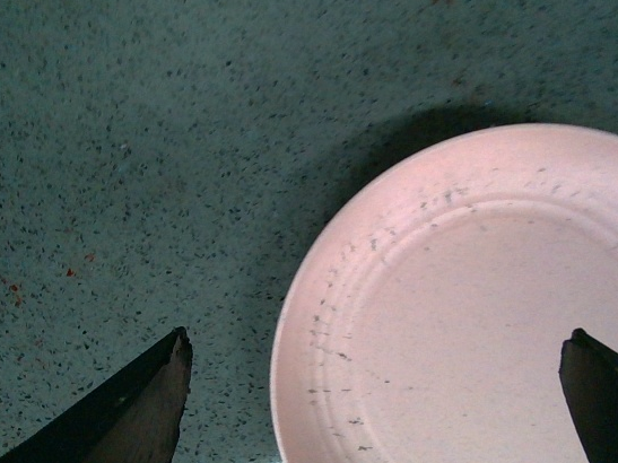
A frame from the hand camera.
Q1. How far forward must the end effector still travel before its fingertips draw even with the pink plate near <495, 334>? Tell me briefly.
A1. Close to 91 mm.

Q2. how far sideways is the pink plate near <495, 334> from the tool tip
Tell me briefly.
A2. I'd say 69 mm right.

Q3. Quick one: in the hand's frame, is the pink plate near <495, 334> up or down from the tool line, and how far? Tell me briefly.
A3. Shift 75 mm down.

